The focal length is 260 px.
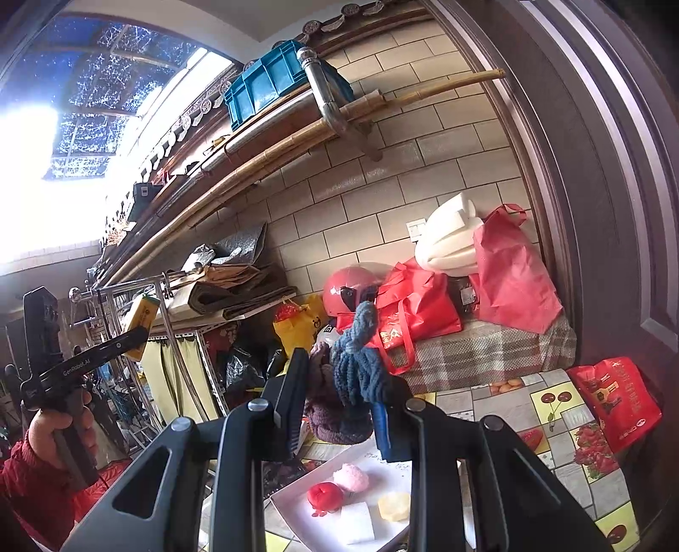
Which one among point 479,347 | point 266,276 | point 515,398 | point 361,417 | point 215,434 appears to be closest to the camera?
point 215,434

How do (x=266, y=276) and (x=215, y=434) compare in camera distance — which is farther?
(x=266, y=276)

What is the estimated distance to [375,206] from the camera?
43.60 inches

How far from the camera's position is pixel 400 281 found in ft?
2.823

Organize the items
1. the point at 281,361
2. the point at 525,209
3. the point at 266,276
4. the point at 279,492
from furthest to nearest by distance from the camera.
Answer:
the point at 266,276 > the point at 281,361 > the point at 525,209 > the point at 279,492

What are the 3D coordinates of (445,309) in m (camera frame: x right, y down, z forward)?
(0.341, 0.069, 0.771)

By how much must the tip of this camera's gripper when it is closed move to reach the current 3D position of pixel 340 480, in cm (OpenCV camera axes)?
(0.6, 35.3, 29.4)

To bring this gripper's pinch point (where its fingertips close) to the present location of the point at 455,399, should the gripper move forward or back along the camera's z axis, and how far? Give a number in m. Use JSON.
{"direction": "forward", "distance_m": 0.498}

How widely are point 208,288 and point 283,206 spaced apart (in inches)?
23.90

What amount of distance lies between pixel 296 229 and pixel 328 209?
20.4cm

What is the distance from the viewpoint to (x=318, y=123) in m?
0.679

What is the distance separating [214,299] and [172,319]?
235 mm

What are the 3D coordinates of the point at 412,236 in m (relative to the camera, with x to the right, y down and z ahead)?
(0.322, -0.216, 1.069)

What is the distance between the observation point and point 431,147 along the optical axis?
949 millimetres

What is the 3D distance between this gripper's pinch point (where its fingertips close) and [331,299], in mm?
906

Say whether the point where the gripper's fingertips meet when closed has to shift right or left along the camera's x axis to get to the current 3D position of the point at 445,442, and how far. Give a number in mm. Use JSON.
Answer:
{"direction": "right", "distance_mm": 29}

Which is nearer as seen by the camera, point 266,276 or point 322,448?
point 322,448

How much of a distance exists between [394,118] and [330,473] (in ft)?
4.294

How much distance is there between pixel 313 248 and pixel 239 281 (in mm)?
393

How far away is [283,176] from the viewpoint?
1.265 meters

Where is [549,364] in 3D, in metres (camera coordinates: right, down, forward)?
(0.637, 0.229, 0.562)

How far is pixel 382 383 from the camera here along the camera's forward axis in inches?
3.52

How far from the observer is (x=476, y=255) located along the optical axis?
0.680 m

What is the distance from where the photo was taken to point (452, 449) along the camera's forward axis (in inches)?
2.20

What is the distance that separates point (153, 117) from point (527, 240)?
11.333 ft

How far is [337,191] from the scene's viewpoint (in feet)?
3.820

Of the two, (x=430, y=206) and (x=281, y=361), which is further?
(x=281, y=361)
